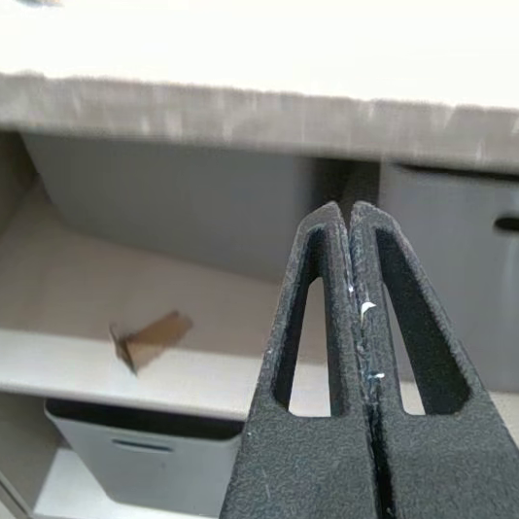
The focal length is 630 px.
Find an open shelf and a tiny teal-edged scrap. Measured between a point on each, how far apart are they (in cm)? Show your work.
Open shelf: pixel (80, 370), depth ≈ 66.9 cm
Tiny teal-edged scrap: pixel (148, 340), depth ≈ 69.3 cm
Offset across the image ≈ 7.3 cm
Depth offset = 69.3 - 66.9 = 2.4 cm
Total distance = sqrt(offset across the image^2 + depth offset^2) = sqrt(7.3^2 + 2.4^2) = 7.7 cm
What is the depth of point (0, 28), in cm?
32.7
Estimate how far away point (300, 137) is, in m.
0.310
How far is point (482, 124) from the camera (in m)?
0.294
